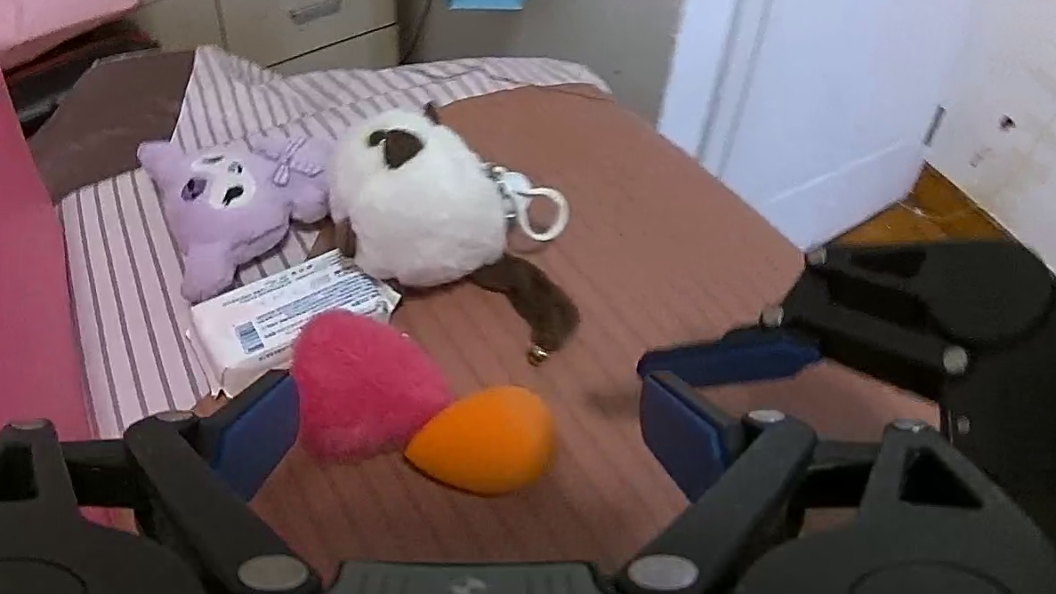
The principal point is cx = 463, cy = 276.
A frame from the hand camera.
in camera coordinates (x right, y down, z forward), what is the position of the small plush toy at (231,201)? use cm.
(-10.9, -1.2, 30.1)

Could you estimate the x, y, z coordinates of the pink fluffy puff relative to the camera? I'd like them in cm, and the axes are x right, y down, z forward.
(-3.3, 5.8, 23.1)

